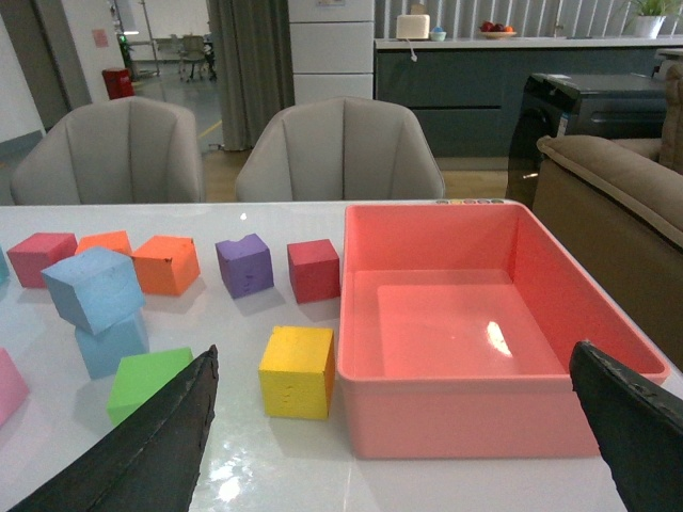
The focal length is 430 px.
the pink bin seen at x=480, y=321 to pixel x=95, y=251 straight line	0.443 m
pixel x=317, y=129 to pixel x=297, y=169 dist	0.109 m
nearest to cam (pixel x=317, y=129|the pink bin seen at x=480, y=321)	the pink bin seen at x=480, y=321
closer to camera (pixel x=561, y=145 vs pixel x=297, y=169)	pixel x=297, y=169
